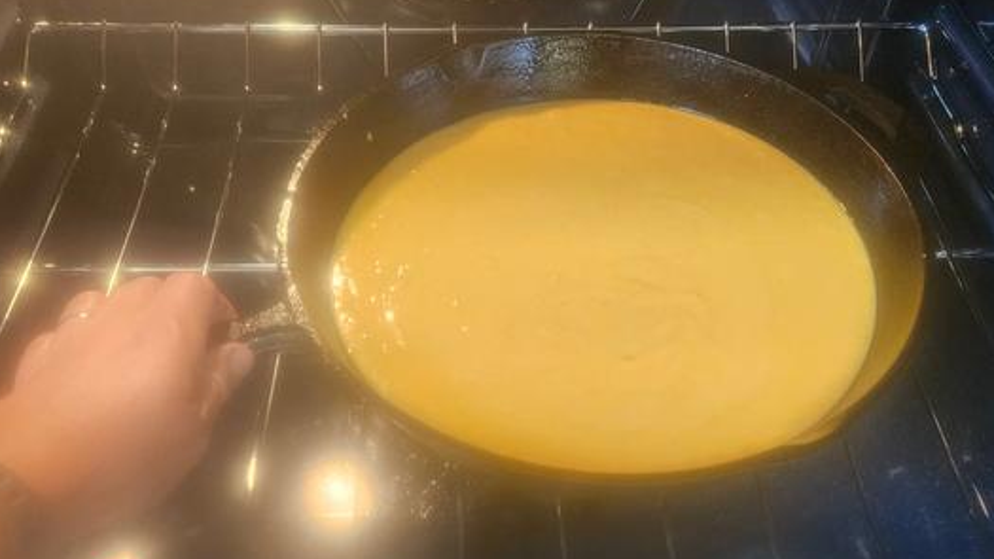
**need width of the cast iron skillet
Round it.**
About 33 cm.

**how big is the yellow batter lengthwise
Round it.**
About 27 cm.

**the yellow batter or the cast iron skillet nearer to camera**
The yellow batter.

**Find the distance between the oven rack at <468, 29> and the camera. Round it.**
About 79 cm.

